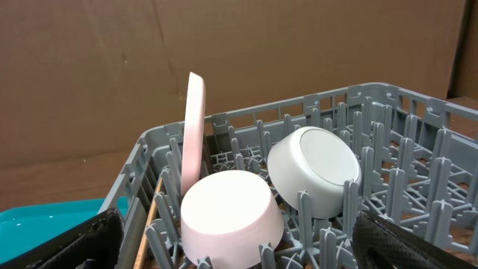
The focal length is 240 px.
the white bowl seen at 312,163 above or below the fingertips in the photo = Above.
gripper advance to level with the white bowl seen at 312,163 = 15.7 centimetres.
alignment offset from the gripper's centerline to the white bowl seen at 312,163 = Right: 8.2 centimetres, down: 6.9 centimetres.
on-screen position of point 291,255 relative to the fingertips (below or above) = Below.
